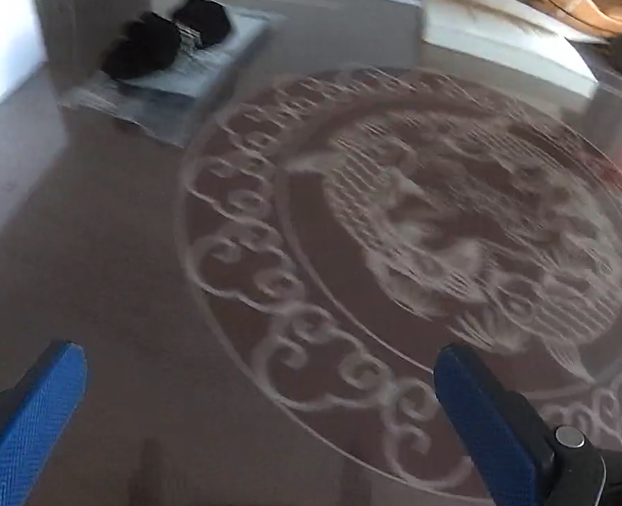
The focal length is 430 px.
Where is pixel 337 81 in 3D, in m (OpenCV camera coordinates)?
(0.024, -0.134, 0.318)

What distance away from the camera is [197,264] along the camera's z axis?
0.20 metres

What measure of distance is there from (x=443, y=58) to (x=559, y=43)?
19.2 cm

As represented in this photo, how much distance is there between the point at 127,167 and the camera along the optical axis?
23.4 cm

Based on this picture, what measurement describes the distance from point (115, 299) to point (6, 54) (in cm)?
25.4

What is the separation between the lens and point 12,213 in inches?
7.92

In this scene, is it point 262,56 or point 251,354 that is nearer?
point 251,354

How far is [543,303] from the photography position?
0.691 feet

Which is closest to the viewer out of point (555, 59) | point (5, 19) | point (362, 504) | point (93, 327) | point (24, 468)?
point (24, 468)

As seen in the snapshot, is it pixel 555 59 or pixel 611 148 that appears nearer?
pixel 611 148

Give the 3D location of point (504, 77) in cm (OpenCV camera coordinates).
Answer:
(19.9, -17.0, 37.3)

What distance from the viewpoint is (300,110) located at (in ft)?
0.94

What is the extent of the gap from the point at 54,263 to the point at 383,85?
272mm

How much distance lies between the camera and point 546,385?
0.18 m

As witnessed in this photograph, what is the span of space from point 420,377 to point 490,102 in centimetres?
26.4

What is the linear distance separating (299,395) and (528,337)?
121mm

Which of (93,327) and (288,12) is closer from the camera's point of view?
(93,327)

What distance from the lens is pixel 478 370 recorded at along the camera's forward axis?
3.87 inches

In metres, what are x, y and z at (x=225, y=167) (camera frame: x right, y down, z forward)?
(-0.050, -0.050, 0.243)

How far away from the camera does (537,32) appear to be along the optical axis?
415 mm

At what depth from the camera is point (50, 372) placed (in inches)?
3.35

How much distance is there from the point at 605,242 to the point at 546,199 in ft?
0.18

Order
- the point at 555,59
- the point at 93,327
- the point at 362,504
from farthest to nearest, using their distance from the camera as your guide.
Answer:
the point at 555,59, the point at 93,327, the point at 362,504
